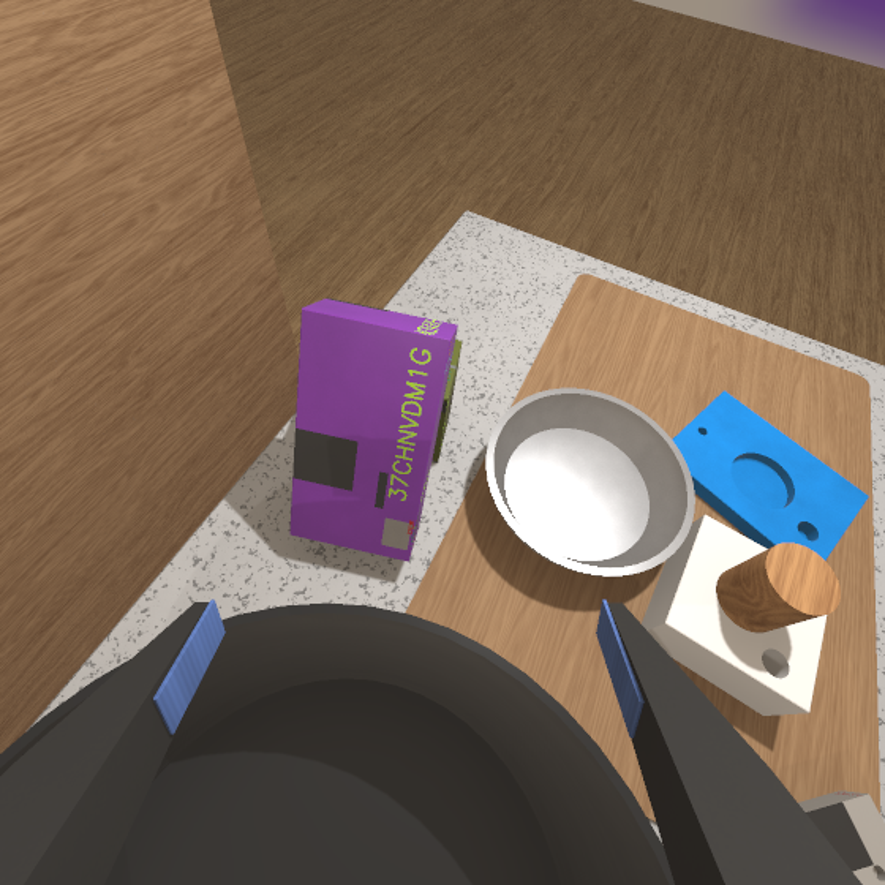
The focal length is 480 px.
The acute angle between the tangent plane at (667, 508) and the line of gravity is 27 deg.
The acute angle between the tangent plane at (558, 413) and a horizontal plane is 62 deg.
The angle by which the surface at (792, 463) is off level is 1 deg.
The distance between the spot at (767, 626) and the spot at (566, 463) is 5.7 in.
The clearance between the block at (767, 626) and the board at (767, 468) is 0.7 in.
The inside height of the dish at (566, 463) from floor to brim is 1.0 in.
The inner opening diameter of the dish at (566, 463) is 4.9 in.
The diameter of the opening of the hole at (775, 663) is 0.6 in.
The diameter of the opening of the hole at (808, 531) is 0.6 in.
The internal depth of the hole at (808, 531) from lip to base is 0.4 in.
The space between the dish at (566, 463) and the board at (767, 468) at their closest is 0.5 in.
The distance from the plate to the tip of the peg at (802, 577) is 1.7 in.
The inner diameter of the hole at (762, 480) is 1.8 in.
